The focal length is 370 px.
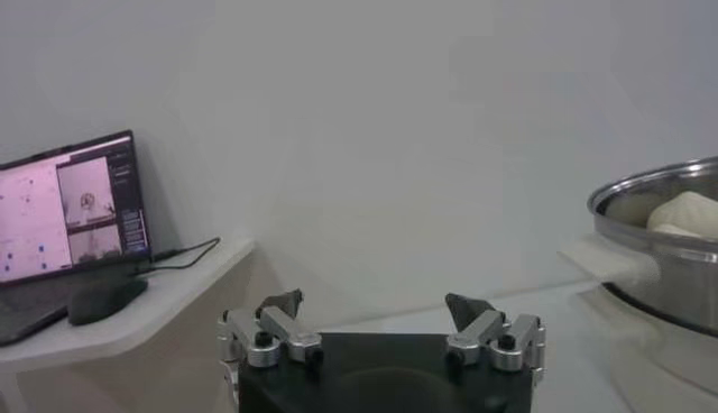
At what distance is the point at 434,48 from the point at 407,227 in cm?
31.4

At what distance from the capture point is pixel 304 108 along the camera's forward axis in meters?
0.67

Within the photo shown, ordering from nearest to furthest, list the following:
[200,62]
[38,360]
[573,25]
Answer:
[38,360]
[573,25]
[200,62]

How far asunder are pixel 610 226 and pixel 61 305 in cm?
65.7

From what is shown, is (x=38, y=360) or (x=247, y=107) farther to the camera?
(x=247, y=107)

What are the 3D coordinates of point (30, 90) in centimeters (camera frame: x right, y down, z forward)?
(-63.1, -23.5, 70.6)

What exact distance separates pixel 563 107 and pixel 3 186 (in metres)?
1.05

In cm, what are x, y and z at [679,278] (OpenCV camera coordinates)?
(23.3, 4.8, 26.7)

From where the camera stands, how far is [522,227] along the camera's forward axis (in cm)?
67.0

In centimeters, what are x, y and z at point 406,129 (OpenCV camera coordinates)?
(8.4, -14.7, 65.6)

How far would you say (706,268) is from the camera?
0.25 meters

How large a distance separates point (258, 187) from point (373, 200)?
8.53 inches

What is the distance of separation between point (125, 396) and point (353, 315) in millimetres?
544

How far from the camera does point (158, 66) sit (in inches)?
26.58

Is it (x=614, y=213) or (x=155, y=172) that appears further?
(x=155, y=172)

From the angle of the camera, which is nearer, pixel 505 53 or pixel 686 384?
pixel 686 384

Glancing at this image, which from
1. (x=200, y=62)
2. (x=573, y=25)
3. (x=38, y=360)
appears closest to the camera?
(x=38, y=360)

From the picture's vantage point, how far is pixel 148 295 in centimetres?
49.4

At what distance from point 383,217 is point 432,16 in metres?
0.35

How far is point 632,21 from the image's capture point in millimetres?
593

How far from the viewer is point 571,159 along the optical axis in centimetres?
64.1

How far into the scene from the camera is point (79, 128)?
27.96 inches

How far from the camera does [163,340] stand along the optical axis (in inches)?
30.22
